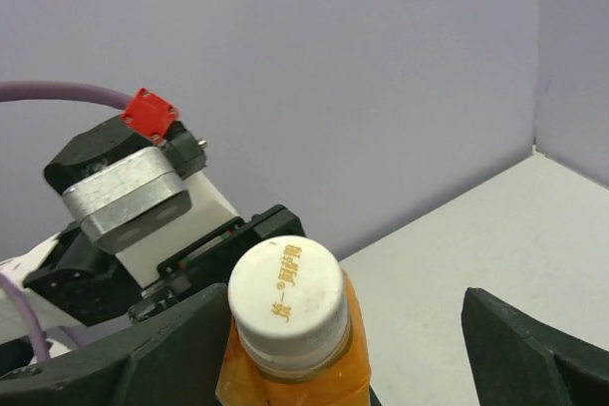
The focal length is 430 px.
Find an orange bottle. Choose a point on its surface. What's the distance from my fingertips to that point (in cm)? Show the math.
Where the fingertips would meet: at (345, 292), depth ≈ 14.9 cm
Orange bottle: at (294, 374), depth ≈ 12.0 cm
Ahead = object depth − fingertip depth = 12.0 − 14.9 = -2.9 cm
Right of the fingertips ≈ -1.4 cm
Down from the fingertips ≈ 2.0 cm
Total distance = √(ahead² + right² + down²) = √((-2.9)² + (-1.4)² + 2.0²) = 3.8 cm
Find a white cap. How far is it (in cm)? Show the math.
Location: (288, 306)
Edges: (279, 236), (297, 372)
Size in the image = √((297 − 279)² + (372 − 236)²) = 137 px
Physical size ≈ 3.7 cm
Distance = focal length × physical size ÷ size in the image = 430 × 3.7 ÷ 137 = 11.6 cm
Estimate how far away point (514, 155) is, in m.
0.947
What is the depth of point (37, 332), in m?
0.340
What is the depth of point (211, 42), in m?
0.553
